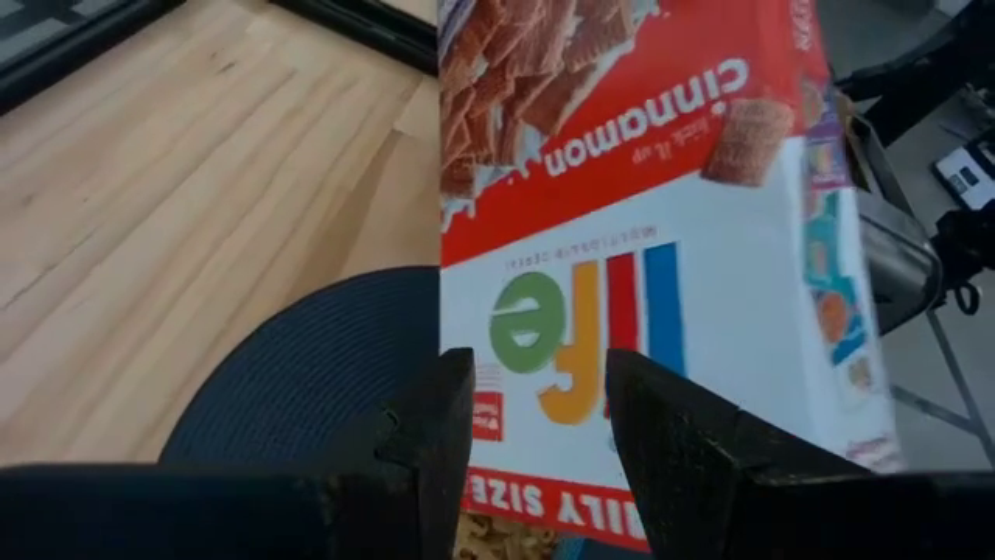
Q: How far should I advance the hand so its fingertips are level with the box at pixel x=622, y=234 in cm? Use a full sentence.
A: The along-axis distance from the fingertips to the box at pixel x=622, y=234 works out to 11.1 cm.
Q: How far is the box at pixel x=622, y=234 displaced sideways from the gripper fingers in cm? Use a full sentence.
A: The left-right offset of the box at pixel x=622, y=234 with respect to the end effector is 4.1 cm right.
